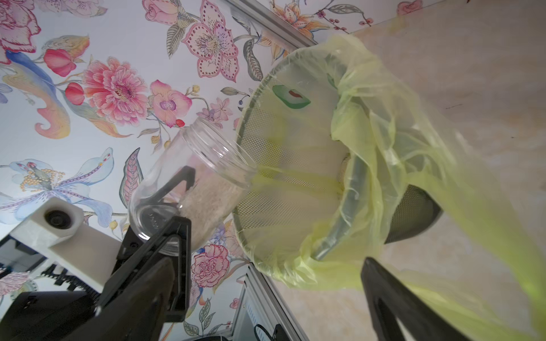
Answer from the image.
If I widen the canvas only on the side where the yellow-green liner at (384, 147) lies relative to the gripper, do I extend the right or left edge?
Answer:
right
To drag the yellow-green liner at (384, 147) toward the middle of the image, which side of it do you hold, left or right?
Answer:
left
